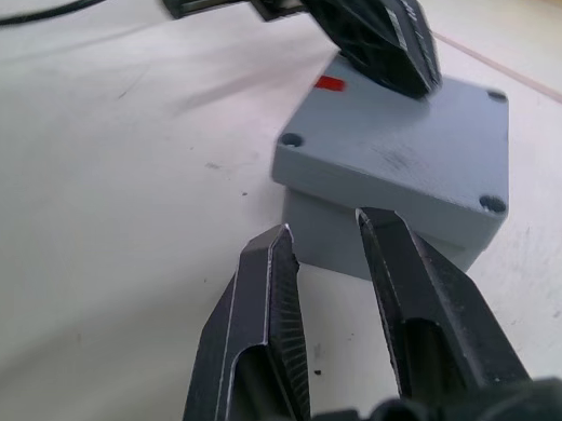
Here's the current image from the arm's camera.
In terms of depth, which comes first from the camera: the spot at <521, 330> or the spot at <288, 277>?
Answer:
Should be the spot at <288, 277>.
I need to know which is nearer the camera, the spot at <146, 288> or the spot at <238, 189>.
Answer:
The spot at <146, 288> is closer.
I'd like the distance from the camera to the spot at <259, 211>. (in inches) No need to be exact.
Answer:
7 inches, roughly.
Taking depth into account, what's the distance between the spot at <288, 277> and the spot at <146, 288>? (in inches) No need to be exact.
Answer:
Roughly 2 inches in a straight line.
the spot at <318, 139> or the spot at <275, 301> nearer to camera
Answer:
The spot at <275, 301>, it seems.
